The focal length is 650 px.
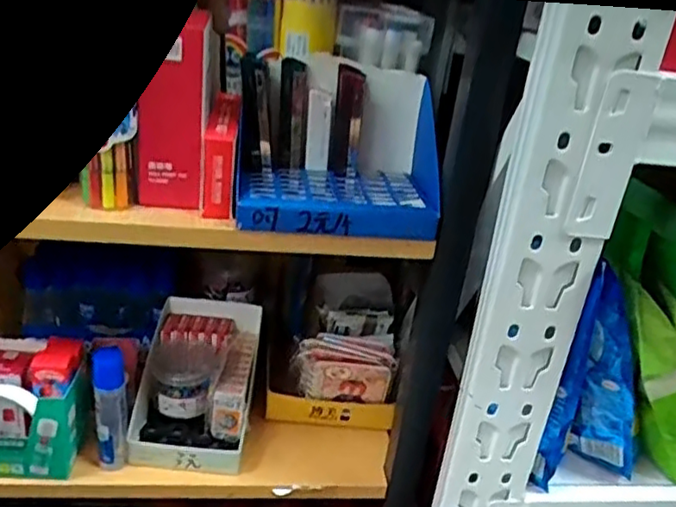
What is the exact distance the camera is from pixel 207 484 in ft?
2.06

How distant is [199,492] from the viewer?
0.63m

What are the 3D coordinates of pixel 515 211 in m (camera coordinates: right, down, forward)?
(0.123, -0.029, 0.453)

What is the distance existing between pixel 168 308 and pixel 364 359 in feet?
0.74

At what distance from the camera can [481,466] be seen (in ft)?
1.81

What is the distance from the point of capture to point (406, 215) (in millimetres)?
535

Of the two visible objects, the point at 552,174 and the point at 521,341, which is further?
the point at 521,341

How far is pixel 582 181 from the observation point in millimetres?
441

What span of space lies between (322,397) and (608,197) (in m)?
0.37

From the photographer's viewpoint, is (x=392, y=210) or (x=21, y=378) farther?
(x=21, y=378)

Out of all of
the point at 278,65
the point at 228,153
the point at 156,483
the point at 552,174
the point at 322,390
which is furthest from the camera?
the point at 322,390

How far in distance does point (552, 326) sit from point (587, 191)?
4.35 inches

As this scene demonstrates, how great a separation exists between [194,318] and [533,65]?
45.6cm

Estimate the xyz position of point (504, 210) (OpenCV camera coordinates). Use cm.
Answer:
(11.9, -3.1, 46.6)

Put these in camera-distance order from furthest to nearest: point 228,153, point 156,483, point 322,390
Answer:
point 322,390, point 156,483, point 228,153

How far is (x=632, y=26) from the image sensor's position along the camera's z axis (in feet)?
1.31

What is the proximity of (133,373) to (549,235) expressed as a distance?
0.43 meters

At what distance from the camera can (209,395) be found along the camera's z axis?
0.65 metres

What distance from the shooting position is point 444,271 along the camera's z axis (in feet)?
1.79

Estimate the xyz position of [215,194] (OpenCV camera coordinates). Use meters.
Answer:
(-0.097, -0.047, 0.513)

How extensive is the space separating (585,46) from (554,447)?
330 mm

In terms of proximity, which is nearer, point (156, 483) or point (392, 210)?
point (392, 210)

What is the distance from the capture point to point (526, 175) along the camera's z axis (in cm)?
44.1
